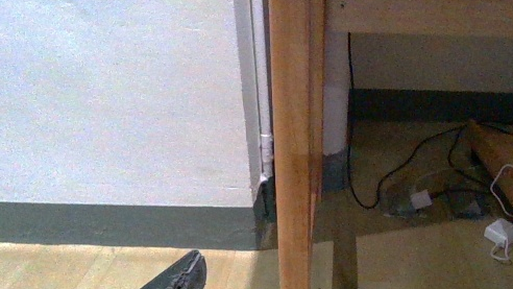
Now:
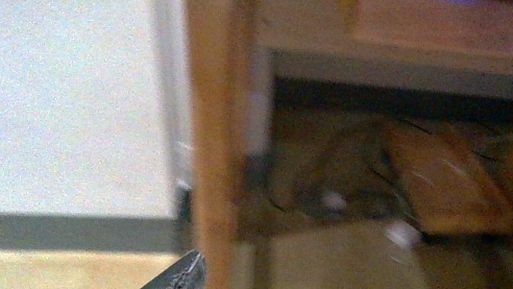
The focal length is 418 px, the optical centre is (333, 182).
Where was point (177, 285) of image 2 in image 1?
on the gripper
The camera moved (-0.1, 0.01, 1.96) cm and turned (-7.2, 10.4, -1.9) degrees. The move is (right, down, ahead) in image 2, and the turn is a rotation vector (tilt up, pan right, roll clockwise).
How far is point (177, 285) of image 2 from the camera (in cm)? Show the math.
In image 1: it moves with the camera, so can't triangulate
Estimated depth ~ 8.4 cm
